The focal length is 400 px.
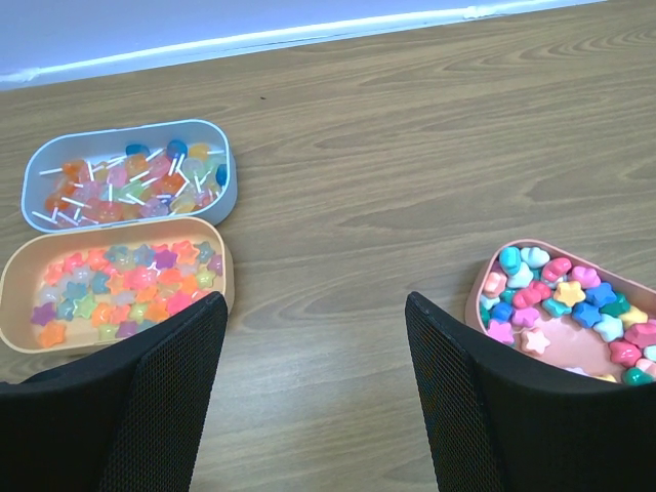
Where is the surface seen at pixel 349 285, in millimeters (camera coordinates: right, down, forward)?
(17, 32, 373)

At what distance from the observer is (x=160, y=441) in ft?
0.31

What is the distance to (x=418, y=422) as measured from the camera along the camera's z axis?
0.33 meters

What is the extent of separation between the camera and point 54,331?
0.35m

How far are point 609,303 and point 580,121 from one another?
8.18 inches

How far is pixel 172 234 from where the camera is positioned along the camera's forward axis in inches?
14.62

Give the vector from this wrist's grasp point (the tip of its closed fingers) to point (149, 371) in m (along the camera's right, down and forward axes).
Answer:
(-0.034, 0.008, -0.061)

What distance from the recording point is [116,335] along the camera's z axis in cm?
35.1

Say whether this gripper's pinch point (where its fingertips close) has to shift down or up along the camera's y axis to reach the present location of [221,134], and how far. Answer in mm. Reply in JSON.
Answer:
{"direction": "up", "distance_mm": 128}

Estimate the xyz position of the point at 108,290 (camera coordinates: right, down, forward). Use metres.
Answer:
(-0.202, 0.036, 0.362)

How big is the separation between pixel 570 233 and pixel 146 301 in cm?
40.4

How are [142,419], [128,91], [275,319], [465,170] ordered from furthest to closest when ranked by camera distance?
1. [128,91]
2. [465,170]
3. [275,319]
4. [142,419]

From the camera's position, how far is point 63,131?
1.432 ft

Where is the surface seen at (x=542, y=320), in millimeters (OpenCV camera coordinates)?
(189, 62, 355)

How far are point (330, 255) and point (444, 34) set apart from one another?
30.8 cm

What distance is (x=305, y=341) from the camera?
0.36m

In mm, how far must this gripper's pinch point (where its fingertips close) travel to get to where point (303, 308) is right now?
221

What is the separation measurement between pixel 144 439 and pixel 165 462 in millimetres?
16

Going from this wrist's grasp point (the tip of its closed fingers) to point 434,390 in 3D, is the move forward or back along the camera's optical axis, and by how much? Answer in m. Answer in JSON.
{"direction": "back", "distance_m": 0.036}

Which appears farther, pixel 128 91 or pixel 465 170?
pixel 128 91

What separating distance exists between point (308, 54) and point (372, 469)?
17.13 inches

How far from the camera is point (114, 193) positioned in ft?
1.26

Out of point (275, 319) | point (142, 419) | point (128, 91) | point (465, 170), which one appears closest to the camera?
point (142, 419)

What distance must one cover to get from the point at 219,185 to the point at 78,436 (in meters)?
0.34

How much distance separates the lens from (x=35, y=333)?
352 mm

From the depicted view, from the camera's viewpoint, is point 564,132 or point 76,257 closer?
point 76,257
